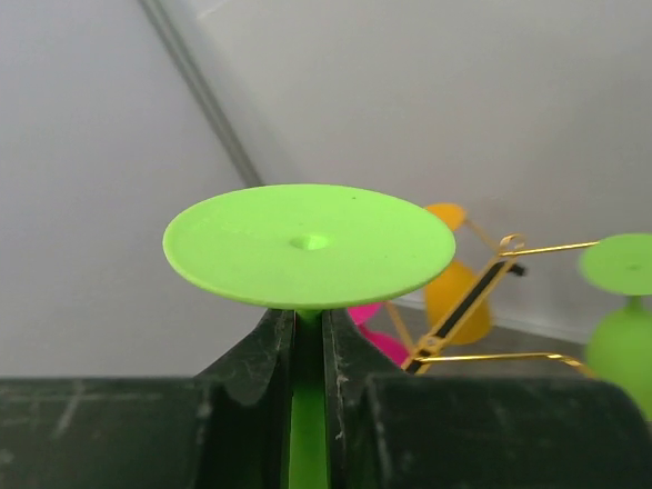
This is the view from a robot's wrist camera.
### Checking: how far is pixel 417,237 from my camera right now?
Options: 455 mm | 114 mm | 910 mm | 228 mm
114 mm

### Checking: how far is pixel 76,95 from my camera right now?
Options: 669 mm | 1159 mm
669 mm

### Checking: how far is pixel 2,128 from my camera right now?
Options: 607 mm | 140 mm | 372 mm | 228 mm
607 mm

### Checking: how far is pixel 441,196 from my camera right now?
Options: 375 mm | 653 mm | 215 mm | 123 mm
653 mm

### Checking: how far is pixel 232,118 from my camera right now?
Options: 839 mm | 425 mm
839 mm

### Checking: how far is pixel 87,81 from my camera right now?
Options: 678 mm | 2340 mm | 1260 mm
678 mm

